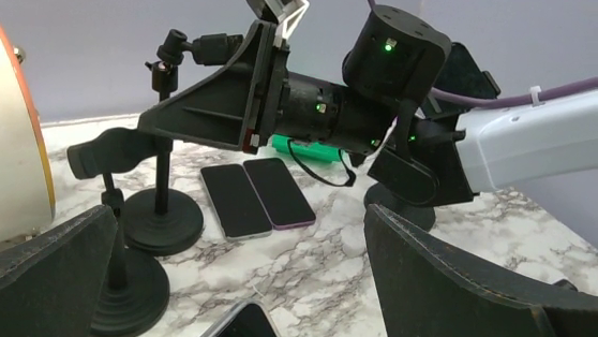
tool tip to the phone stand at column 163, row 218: 16.2 inches
